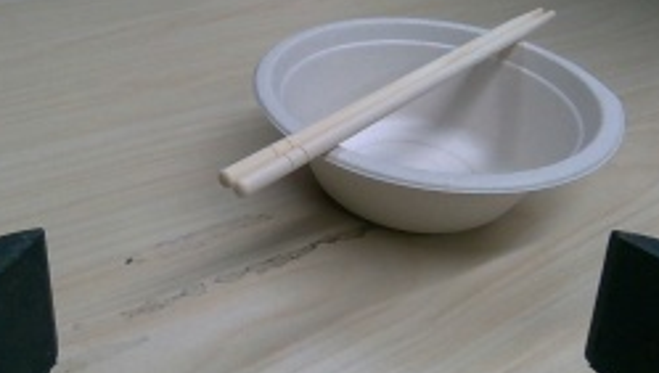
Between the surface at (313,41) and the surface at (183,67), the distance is 0.102 m.
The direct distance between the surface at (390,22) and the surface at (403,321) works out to 0.147 m.
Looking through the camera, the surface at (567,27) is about 0.410 m away.
